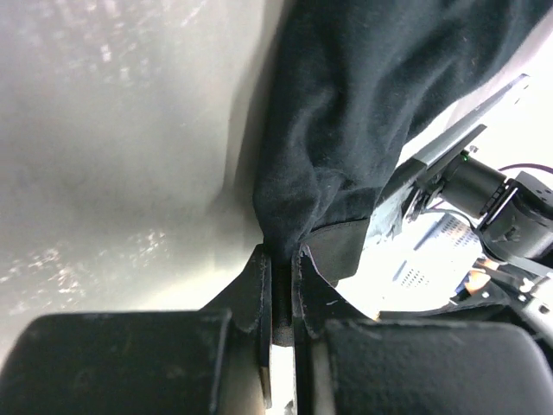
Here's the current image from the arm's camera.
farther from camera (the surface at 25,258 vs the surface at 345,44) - the surface at 345,44
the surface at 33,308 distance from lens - 3.7 inches
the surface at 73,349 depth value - 1.3 inches
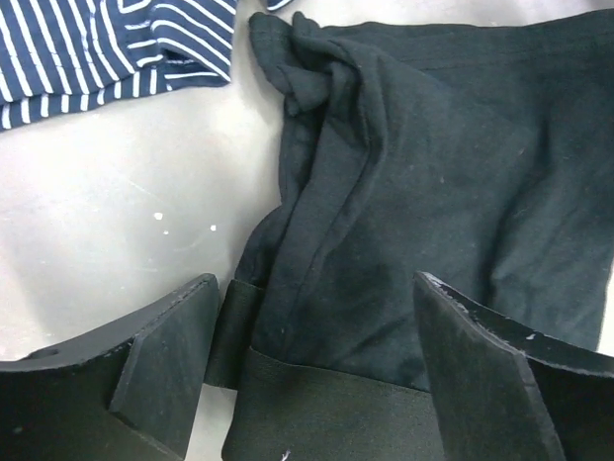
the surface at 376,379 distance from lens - 6.1 inches
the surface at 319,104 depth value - 6.2 inches
